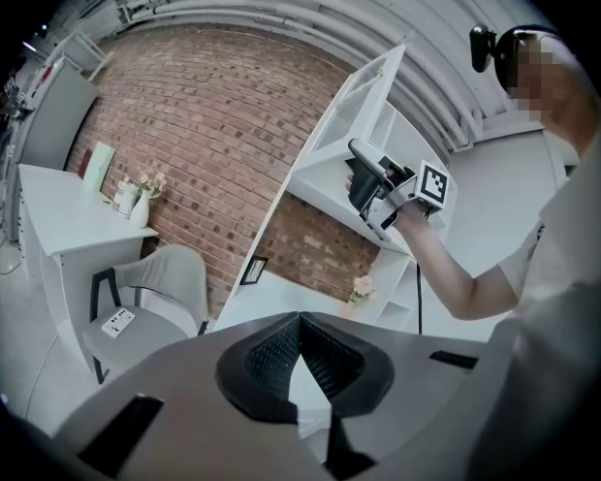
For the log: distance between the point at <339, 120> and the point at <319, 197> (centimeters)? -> 33.0
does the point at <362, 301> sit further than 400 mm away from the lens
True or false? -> True
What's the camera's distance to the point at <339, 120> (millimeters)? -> 479
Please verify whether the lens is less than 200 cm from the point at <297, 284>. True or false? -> True
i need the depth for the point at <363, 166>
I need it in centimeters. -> 24.5
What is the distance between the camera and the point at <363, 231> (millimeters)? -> 752
